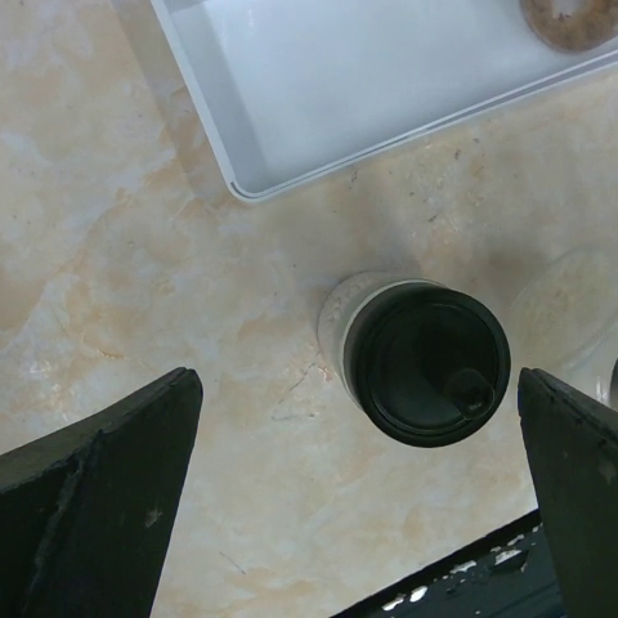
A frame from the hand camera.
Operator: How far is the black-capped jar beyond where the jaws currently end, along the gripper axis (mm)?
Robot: Around 37mm forward.
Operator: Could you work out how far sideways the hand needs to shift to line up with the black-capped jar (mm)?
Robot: It's 27mm right.
